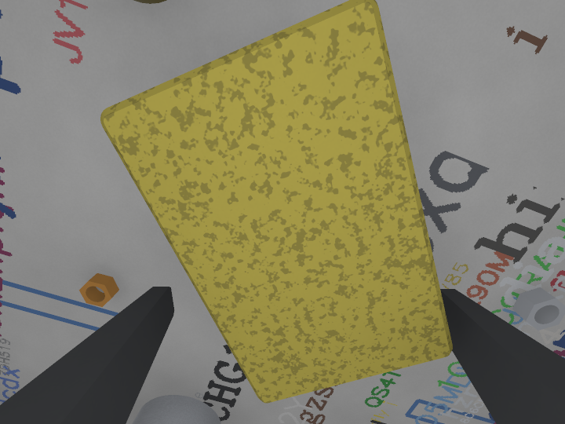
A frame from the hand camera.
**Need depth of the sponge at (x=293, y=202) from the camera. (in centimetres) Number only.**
7.6

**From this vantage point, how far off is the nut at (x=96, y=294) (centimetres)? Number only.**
13.3

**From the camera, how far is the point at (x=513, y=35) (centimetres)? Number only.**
9.7

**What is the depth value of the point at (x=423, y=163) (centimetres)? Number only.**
11.3

